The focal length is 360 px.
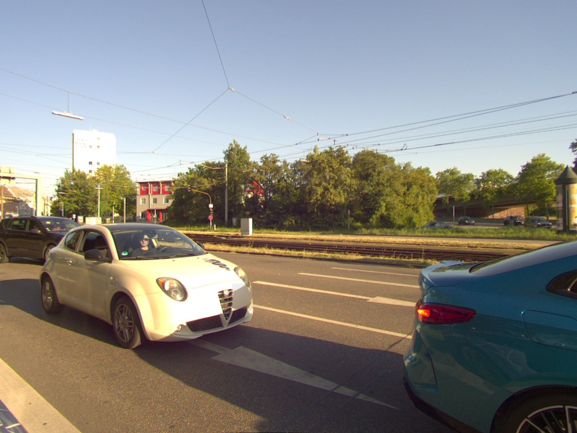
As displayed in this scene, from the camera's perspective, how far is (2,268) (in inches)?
440

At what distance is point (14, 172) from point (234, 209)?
3280cm

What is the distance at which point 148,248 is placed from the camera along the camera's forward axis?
592 centimetres

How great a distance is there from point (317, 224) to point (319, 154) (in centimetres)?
917

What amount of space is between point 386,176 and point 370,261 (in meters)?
36.8

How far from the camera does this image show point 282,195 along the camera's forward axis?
207ft

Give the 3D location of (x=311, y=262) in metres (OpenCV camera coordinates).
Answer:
(0.82, 1.60, 13.01)

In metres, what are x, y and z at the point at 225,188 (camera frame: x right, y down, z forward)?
(-10.81, -4.69, 60.96)

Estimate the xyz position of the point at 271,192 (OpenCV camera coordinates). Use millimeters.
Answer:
(-2727, -3626, 56216)

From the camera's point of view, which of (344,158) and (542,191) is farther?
(542,191)

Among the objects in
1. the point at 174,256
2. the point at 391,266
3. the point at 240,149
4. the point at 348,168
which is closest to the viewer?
the point at 174,256

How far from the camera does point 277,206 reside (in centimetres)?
5211

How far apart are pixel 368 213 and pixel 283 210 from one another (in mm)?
11886

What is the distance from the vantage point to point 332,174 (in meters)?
48.0

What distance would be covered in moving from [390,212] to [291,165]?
18.7 metres

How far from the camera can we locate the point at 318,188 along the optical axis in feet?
155

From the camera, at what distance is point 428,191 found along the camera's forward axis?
6045 cm

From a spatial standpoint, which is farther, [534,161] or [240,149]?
[534,161]

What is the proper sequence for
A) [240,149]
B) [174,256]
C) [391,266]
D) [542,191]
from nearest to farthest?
[174,256], [391,266], [240,149], [542,191]

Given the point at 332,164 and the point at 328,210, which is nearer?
the point at 332,164

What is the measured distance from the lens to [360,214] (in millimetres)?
51113

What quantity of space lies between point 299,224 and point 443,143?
1221 inches

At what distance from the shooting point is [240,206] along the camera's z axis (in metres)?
59.1
